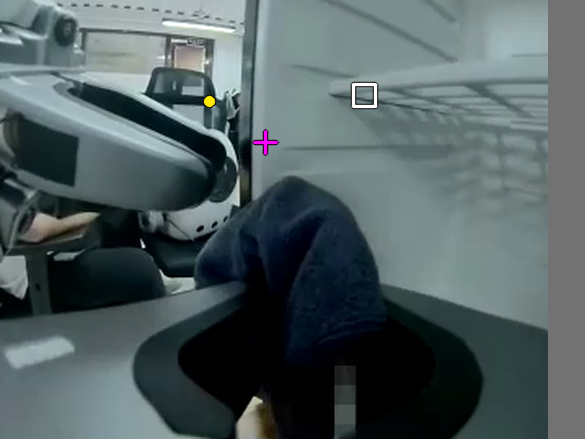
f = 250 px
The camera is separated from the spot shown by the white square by 11.4 cm.
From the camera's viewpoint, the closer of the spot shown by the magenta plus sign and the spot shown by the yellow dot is the spot shown by the magenta plus sign.
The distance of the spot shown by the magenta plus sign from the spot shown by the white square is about 6.1 cm.
